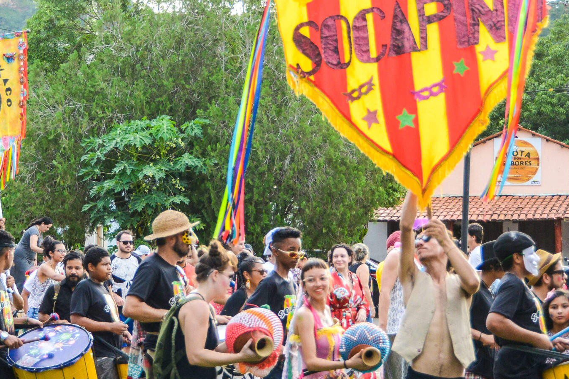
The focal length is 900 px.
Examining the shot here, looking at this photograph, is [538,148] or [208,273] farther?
[538,148]

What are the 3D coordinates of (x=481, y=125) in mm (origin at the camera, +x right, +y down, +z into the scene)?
(1109, -356, 5171)

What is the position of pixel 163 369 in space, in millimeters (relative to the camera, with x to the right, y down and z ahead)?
(-706, 1057, 5193)

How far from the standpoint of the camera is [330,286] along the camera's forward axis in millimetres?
6025

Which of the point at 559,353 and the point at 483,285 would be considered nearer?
the point at 559,353

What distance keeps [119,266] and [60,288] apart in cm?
359

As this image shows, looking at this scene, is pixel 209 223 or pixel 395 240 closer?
pixel 395 240

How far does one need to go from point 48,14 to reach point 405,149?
1300 inches

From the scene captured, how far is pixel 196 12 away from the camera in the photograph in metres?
23.9

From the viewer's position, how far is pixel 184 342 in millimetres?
5148

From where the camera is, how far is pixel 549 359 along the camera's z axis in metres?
5.74

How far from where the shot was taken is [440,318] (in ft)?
15.9

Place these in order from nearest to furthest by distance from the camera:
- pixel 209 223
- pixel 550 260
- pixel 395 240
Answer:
pixel 550 260
pixel 395 240
pixel 209 223

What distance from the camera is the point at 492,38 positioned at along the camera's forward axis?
17.3ft

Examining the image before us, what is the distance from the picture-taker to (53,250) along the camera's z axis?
419 inches

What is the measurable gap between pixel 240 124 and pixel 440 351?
9.09ft

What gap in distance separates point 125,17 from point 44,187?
218 inches

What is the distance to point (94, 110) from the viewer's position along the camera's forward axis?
2302 centimetres

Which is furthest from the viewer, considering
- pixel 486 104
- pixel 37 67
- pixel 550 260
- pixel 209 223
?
pixel 37 67

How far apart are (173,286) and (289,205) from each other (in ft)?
55.6

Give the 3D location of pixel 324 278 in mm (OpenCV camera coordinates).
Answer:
(252, 570, 5721)

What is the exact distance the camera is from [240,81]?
23.2 m

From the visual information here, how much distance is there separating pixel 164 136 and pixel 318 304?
16.5 m
